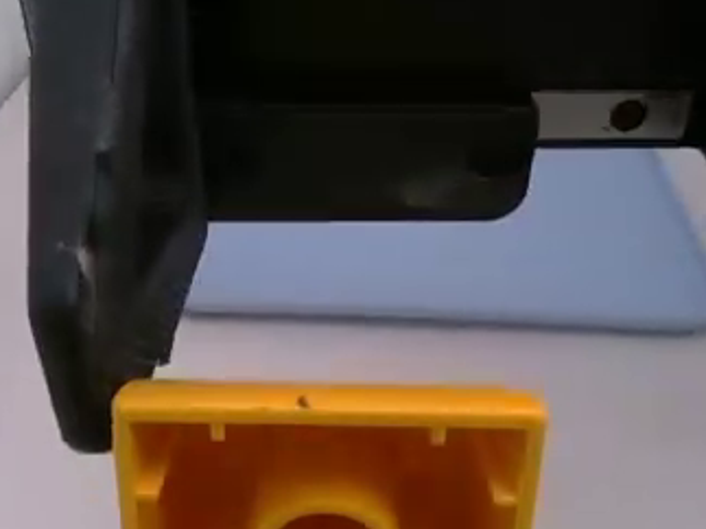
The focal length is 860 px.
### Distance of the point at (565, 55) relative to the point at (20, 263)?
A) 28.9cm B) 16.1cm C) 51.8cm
C

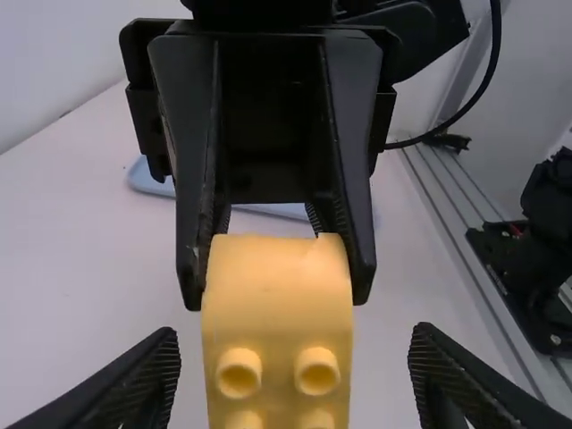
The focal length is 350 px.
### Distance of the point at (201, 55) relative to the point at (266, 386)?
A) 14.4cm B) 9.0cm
B

